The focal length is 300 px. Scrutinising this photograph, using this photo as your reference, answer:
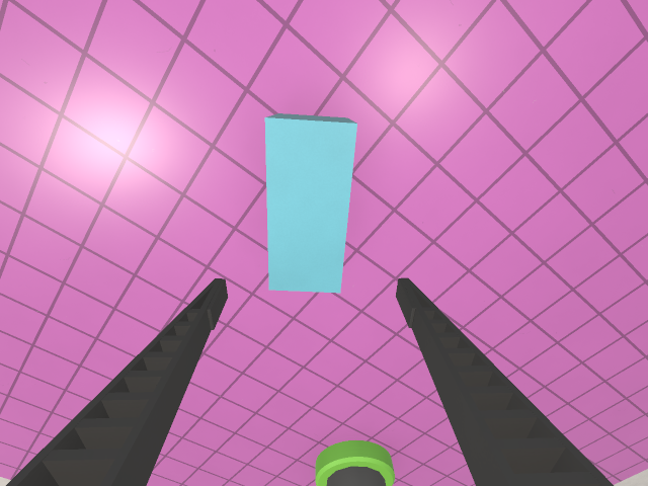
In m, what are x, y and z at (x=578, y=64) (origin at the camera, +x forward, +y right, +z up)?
(0.177, 0.152, 0.107)

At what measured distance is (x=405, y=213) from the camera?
21.7cm

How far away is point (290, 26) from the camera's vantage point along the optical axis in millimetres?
168

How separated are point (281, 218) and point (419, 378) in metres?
0.227

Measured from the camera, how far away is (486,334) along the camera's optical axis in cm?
26.8

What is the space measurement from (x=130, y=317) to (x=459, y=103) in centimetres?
30.0

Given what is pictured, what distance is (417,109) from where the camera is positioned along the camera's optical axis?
7.36 inches

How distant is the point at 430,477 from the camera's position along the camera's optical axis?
36.6 centimetres

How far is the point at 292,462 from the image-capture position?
348 millimetres

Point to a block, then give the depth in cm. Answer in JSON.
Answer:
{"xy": [308, 199], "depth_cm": 15.6}

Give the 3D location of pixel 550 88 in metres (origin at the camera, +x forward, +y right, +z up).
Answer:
(0.183, 0.139, 0.095)

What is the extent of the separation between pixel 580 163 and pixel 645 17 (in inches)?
3.20

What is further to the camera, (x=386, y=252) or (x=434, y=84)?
(x=386, y=252)

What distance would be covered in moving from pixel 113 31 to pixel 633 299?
0.425 metres

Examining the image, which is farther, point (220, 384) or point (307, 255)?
point (220, 384)

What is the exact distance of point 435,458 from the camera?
13.71 inches

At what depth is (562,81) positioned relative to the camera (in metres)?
0.181

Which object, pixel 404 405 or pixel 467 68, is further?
pixel 404 405
